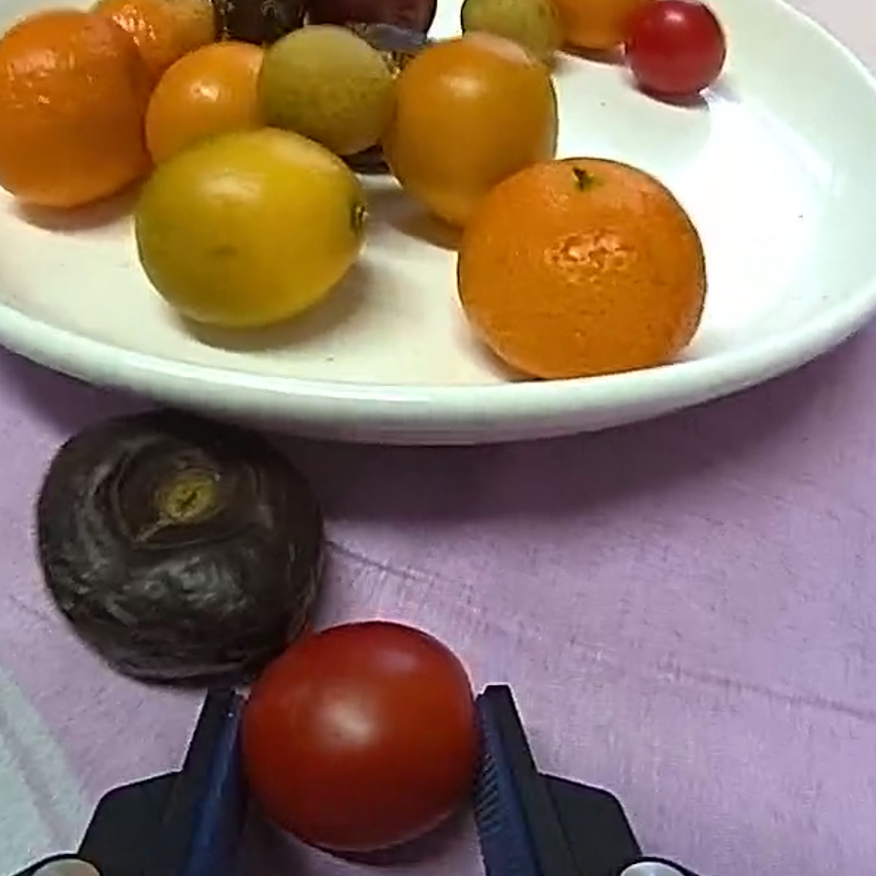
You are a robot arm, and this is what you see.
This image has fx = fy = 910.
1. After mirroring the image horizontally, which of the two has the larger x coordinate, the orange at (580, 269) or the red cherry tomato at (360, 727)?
The red cherry tomato
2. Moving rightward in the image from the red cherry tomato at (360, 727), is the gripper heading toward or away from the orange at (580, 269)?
Toward
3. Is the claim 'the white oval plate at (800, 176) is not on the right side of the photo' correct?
No
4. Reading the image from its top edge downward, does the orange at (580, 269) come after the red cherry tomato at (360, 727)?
No
